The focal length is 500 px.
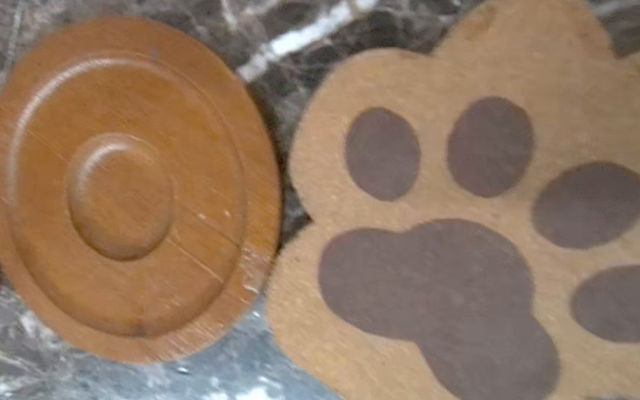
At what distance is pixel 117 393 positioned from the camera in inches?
6.92

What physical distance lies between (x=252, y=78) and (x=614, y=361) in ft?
0.393

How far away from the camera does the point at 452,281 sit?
0.154 meters

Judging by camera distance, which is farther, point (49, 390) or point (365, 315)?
point (49, 390)

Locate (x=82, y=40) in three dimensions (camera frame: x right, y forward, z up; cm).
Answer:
(-7.5, 14.3, 4.8)

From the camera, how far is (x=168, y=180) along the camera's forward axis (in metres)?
0.152

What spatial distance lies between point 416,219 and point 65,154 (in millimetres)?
112

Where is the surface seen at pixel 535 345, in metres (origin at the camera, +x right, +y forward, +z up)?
(0.054, 0.156, -0.037)

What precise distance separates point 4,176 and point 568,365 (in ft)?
0.589

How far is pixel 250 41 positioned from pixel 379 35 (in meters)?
0.037

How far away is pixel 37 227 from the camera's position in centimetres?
15.7

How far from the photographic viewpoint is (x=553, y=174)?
0.148 m

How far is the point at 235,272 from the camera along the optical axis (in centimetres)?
15.3

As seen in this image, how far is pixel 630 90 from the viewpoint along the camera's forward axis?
5.68 inches

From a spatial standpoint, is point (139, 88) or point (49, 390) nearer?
point (139, 88)

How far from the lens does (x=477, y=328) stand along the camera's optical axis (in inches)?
6.15

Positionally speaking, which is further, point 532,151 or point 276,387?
point 276,387

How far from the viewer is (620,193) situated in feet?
0.488

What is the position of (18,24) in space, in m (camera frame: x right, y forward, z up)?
(-0.106, 0.154, 0.059)

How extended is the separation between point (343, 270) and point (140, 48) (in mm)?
88

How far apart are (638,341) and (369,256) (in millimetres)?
67
